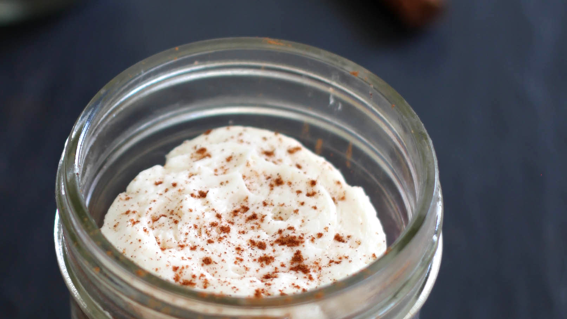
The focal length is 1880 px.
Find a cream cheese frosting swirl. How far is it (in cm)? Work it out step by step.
Pixel: (246, 217)
Edge pixels: (109, 209), (381, 224)
Size in pixels = sqrt((381 - 109)^2 + (224 - 209)^2) = 272 px
Real size ≈ 5.2 cm
Depth = focal length * real size / size in pixels = 1880 * 5.2 / 272 = 35.9 cm
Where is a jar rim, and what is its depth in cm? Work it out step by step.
Pixel: (239, 306)
Edge pixels: (56, 194), (439, 194)
Size in pixels = 439 - 56 = 383 px
Real size ≈ 6.9 cm
Depth = focal length * real size / size in pixels = 1880 * 6.9 / 383 = 33.9 cm
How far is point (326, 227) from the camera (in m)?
0.358
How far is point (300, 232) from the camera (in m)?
0.357
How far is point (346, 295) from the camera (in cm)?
33.0
